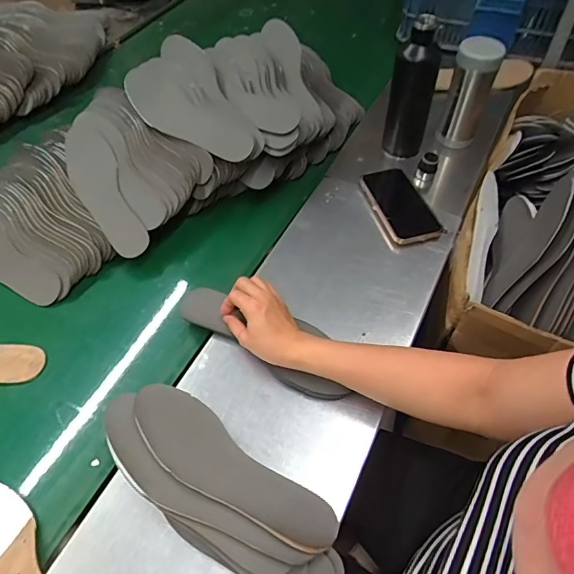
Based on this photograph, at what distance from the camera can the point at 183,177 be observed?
73.9 centimetres

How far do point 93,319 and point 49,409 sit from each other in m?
0.140

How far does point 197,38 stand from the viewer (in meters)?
1.197

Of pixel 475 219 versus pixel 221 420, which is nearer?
pixel 221 420

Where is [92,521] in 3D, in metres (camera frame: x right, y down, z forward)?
(-0.206, 0.249, 0.488)

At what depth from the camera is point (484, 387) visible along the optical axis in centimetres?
45.1

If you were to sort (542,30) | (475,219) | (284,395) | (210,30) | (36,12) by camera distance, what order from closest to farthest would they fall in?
(284,395)
(475,219)
(542,30)
(36,12)
(210,30)

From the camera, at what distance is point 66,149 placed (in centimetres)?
77.8

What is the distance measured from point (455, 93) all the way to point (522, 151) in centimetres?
17.0

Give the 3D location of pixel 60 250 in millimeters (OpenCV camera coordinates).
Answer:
(-352, -56, 713)

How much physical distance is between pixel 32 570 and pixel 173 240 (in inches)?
18.75

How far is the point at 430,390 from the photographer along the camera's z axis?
48.5cm

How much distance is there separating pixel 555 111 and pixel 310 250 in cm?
64.0

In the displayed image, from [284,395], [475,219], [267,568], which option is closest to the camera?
[267,568]

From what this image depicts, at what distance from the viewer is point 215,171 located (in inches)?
29.09

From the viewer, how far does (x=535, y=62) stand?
1.000 metres

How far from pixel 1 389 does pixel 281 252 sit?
42.2 centimetres

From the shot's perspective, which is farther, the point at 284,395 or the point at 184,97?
the point at 184,97

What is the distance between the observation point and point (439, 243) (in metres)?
0.712

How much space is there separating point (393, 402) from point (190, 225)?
0.457m

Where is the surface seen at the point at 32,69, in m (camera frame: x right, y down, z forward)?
(-0.522, -0.446, 0.944)

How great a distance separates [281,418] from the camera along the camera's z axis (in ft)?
1.805

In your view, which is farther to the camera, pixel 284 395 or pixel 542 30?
pixel 542 30
